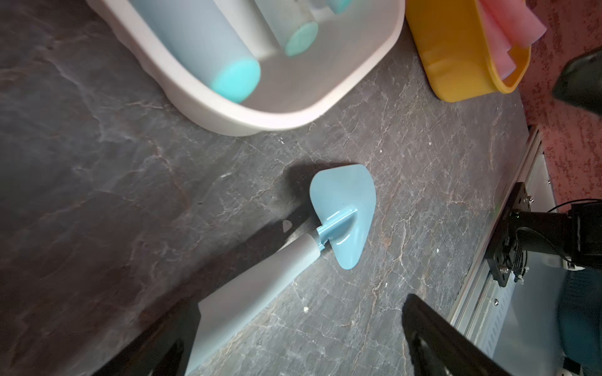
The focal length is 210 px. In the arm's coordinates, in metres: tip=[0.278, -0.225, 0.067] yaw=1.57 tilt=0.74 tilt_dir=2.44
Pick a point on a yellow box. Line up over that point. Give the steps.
Yellow box: at (446, 25)
Going straight down, the gripper lands at: (272, 284)
Error right in the picture ≈ 0.186 m
Error up in the picture ≈ 0.213 m
Picture right, in the arm's axes = (cos(yaw), sin(yaw)) = (cos(1.57), sin(1.57)) = (0.001, 1.000)
Picture up, in the arm's axes = (-sin(yaw), cos(yaw)) = (-1.000, 0.001)
Move = error right · picture right + error up · picture up = 0.186 · (0.001, 1.000) + 0.213 · (-1.000, 0.001) = (-0.213, 0.186) m
Target = tip + move = (0.278, -0.225) + (-0.213, 0.186) = (0.065, -0.039) m
Distance to move = √((-0.213)² + 0.186²) = 0.283 m
Lined up before the move (within 0.02 m)? 0.283 ≥ 0.02, so no
